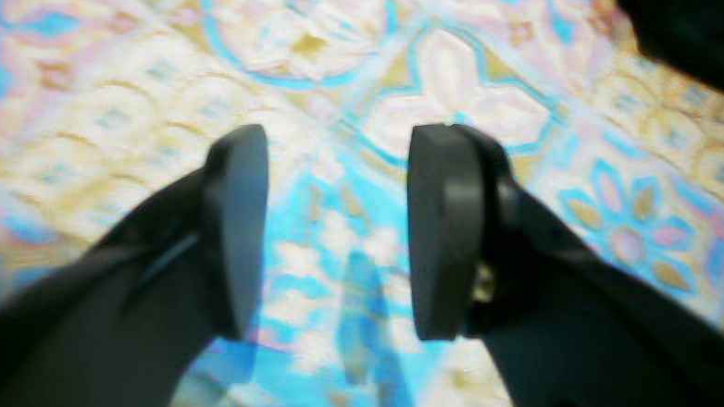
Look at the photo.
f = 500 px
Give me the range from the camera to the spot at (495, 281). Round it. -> 0.09 meters.
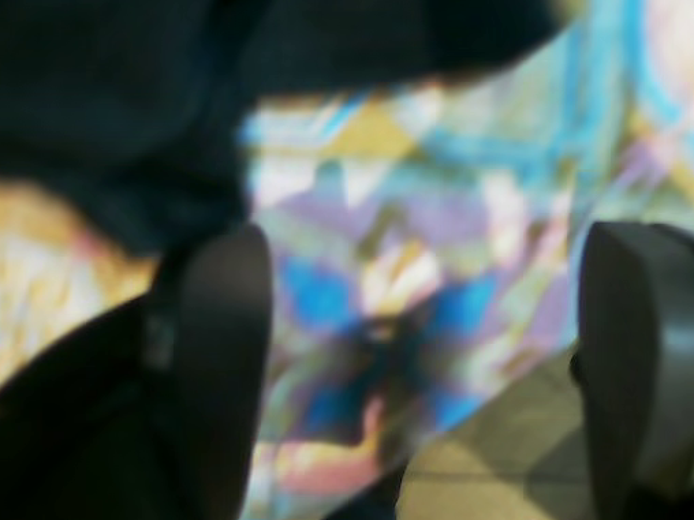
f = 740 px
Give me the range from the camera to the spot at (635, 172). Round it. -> 0.15 meters.
